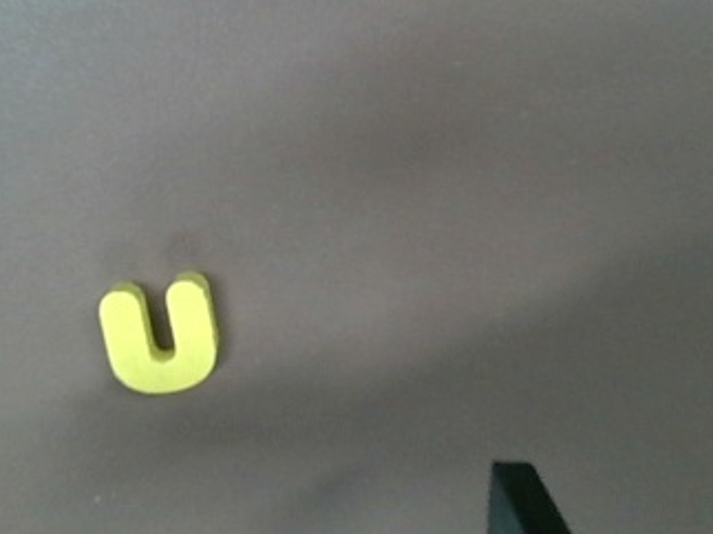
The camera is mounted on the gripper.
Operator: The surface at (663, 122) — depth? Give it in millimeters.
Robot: Its depth is about 185 mm.
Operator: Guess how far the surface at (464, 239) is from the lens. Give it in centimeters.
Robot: 18.9 cm, roughly.
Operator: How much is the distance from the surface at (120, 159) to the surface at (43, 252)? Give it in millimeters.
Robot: I get 27 mm.
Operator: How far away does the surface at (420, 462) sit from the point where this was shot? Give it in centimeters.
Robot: 20.3 cm from the camera.
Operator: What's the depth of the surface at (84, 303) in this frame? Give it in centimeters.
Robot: Somewhere near 18.7 cm.
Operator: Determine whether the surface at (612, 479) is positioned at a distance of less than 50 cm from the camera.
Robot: Yes
